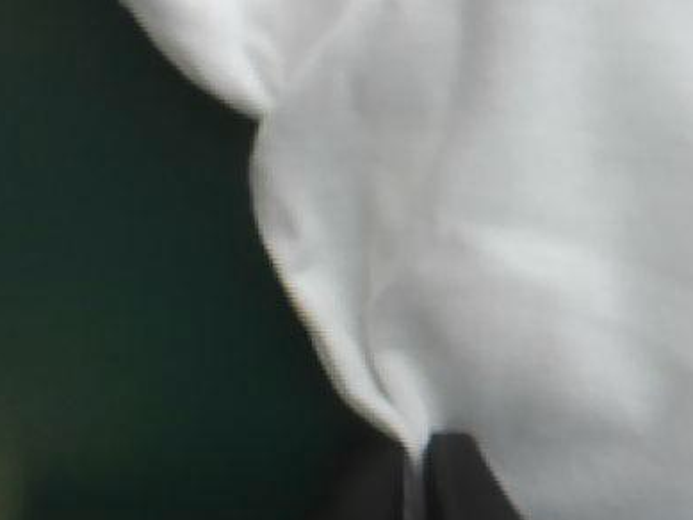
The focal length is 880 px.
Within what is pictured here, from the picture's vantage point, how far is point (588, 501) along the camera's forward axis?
11.5 centimetres

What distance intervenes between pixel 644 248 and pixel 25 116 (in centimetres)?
8.1

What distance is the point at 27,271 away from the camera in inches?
4.48

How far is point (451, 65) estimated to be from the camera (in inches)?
4.44

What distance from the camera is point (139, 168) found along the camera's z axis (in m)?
0.114

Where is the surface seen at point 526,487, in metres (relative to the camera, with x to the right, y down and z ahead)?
(0.024, 0.030, 0.115)

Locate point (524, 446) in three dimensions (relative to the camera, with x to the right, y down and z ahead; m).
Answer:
(0.023, 0.025, 0.114)

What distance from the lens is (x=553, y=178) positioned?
0.113 m

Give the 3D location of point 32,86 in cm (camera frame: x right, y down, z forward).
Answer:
(-3.9, -2.2, 11.3)

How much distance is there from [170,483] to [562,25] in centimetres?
7.8

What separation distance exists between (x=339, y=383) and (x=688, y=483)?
48 millimetres

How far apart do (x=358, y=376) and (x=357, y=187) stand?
0.025m

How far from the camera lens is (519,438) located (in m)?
0.114

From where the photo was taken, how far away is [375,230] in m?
0.115

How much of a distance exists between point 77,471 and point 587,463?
0.066m

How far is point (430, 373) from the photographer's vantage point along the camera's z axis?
4.48 inches

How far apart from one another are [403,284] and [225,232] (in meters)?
0.024

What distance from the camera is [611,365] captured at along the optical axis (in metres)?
0.113
